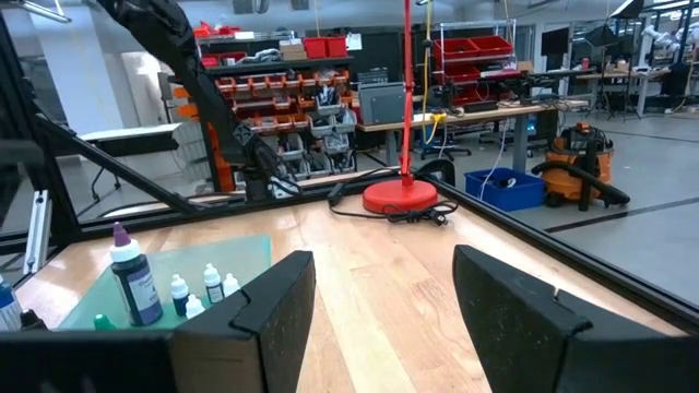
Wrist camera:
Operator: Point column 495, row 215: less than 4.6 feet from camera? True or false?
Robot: true
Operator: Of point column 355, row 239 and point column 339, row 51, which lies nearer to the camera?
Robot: point column 355, row 239
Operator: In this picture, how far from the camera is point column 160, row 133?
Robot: 12.1 feet
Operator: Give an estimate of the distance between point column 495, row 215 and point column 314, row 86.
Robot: 6.1 feet
